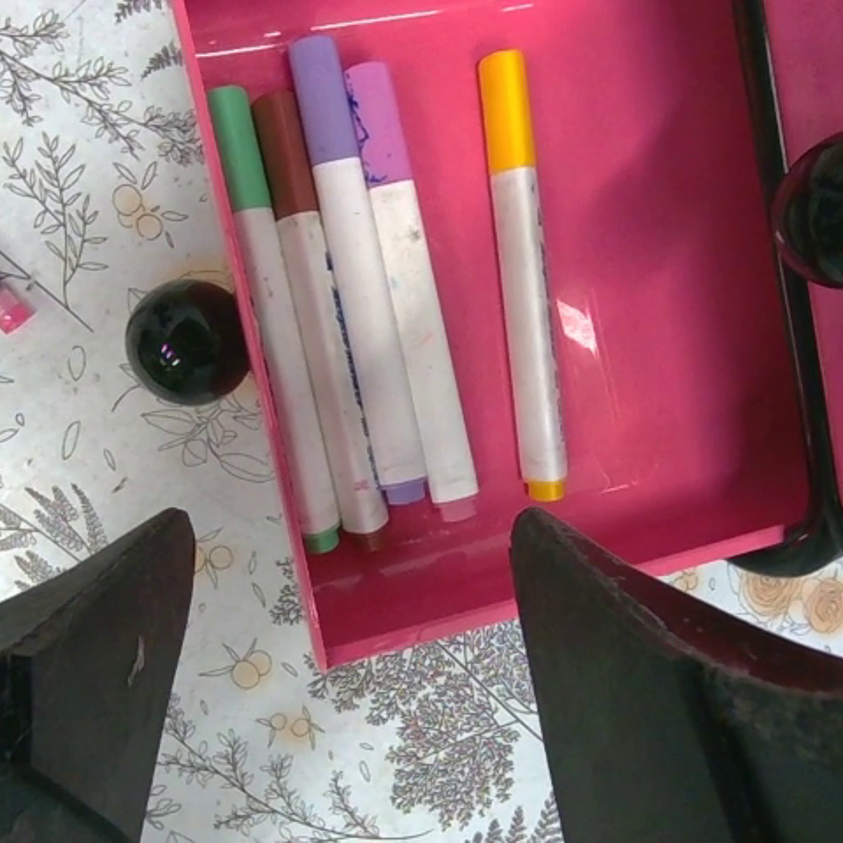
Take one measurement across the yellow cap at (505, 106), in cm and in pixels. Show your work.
Real span ≈ 3.0 cm
Endpoints: (499, 50), (512, 167)
Span in pixels = √((512 - 499)² + (167 - 50)²) = 118 px
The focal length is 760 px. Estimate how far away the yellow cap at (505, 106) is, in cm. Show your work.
Distance = focal length × real span / span in pixels = 760 × 3.0 / 118 = 19.3 cm
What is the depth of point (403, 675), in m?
0.290
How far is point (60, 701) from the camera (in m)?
0.083
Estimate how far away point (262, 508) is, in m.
0.266
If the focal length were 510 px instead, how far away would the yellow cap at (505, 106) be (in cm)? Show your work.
Distance = focal length × real span / span in pixels = 510 × 3.0 / 118 = 13.0 cm
